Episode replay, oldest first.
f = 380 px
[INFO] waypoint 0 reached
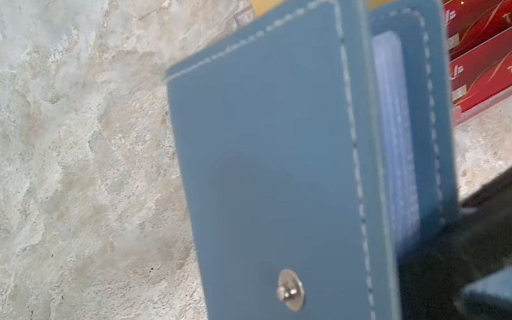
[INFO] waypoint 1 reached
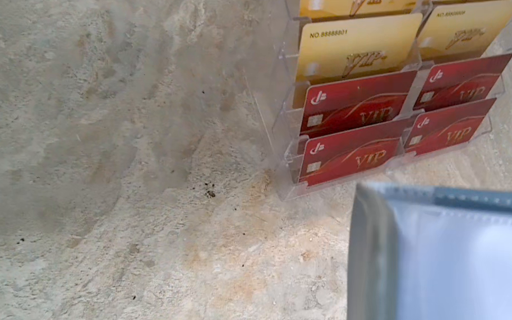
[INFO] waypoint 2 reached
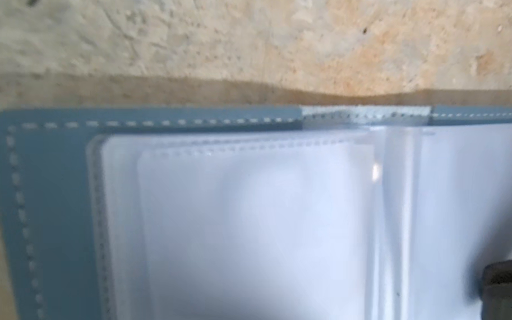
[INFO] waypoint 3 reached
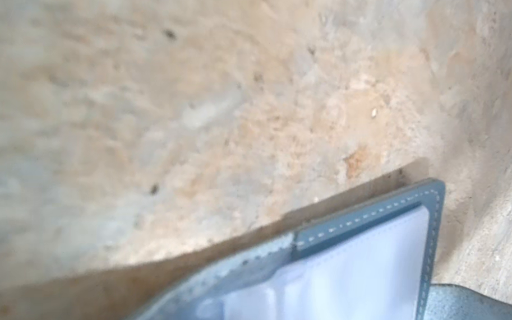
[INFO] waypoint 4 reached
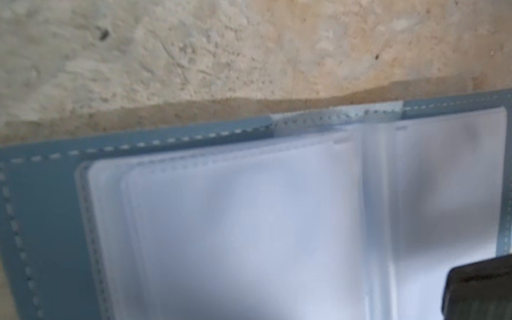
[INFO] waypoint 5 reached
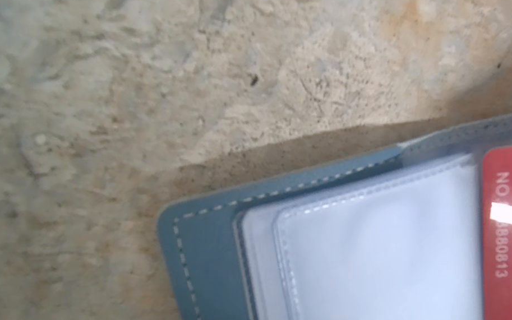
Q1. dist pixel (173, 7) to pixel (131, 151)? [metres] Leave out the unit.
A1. 0.028

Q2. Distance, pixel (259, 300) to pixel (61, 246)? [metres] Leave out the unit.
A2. 0.042

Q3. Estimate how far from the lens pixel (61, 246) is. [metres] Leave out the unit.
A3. 0.081

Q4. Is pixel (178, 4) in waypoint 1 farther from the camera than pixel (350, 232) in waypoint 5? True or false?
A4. True

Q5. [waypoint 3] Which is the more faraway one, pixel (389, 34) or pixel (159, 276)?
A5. pixel (389, 34)

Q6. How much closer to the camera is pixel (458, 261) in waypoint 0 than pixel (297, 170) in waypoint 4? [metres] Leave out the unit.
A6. 0.030

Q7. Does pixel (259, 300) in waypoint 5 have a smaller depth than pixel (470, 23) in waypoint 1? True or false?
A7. True

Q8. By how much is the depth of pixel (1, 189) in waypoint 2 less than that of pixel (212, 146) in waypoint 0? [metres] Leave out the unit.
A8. 0.029

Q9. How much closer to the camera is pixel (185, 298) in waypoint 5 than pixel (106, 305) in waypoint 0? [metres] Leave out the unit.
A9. 0.258

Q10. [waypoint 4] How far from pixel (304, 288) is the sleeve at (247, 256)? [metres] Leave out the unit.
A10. 0.020

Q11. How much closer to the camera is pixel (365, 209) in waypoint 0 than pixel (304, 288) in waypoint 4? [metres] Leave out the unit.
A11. 0.036

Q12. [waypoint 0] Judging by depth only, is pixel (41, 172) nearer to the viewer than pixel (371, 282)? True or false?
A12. False

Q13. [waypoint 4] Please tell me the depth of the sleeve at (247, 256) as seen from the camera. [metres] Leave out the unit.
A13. 0.092

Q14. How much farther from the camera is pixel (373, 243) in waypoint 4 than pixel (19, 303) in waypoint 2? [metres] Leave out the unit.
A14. 0.032

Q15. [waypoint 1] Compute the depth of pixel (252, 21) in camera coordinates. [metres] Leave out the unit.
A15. 0.317

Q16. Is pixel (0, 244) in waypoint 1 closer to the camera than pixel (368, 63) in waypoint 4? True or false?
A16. False

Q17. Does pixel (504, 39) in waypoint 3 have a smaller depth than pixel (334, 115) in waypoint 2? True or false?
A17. False

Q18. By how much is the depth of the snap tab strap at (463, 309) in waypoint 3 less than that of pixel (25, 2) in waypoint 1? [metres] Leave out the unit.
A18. 0.176

